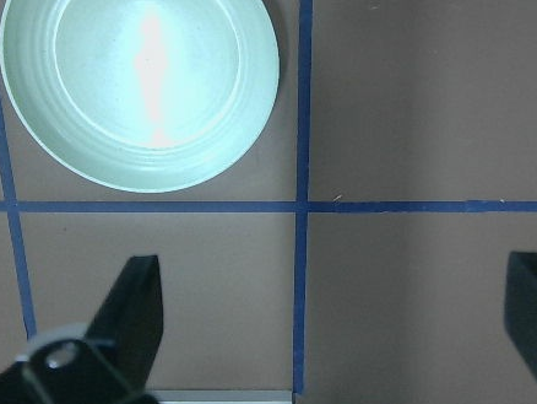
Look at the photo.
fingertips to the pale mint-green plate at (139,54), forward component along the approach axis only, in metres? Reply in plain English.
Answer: The remaining forward travel before the fingers are even with the pale mint-green plate at (139,54) is 0.277 metres.
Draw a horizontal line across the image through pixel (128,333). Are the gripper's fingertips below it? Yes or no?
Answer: No.
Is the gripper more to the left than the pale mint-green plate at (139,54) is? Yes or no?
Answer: no
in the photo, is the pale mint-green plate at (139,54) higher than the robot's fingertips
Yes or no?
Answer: Yes.
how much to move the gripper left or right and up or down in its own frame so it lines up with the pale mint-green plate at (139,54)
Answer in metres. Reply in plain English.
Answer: To center the pale mint-green plate at (139,54) on the tool axis, the gripper moves 0.131 metres to the left and 0.035 metres up.
